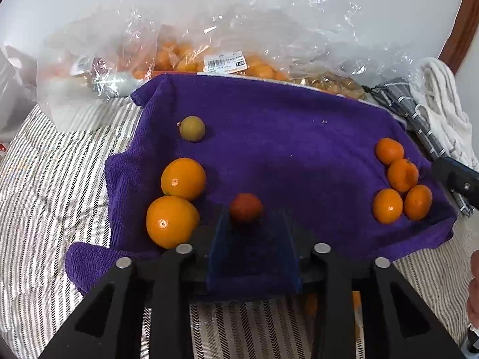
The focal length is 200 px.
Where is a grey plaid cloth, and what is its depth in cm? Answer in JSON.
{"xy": [393, 94], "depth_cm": 31.4}
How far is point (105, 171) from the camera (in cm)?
10.5
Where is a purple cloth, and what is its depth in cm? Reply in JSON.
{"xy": [299, 148], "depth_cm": 20.8}
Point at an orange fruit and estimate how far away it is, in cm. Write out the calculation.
Location: (183, 179)
Edges: (162, 172), (205, 183)
Apparent size = sqrt((205 - 162)**2 + (183 - 172)**2) = 44 px
Actual size ~ 3.0 cm
Depth = focal length * actual size / apparent size = 200 * 3.0 / 44 = 13.6 cm
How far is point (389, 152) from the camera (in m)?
0.21
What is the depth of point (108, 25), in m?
0.18
